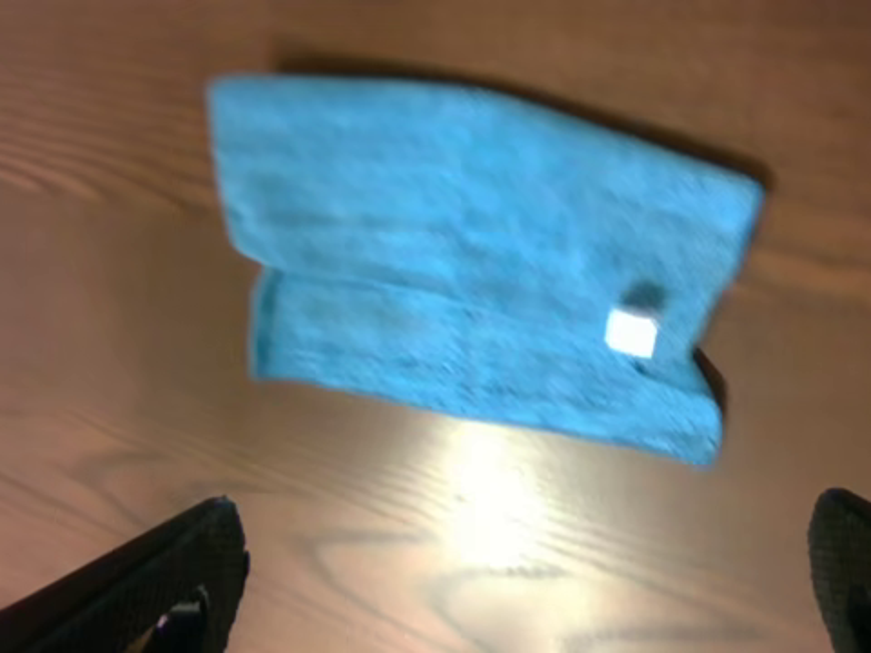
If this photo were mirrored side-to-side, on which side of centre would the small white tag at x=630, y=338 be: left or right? left
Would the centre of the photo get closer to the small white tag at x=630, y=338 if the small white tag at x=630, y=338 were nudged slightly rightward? no
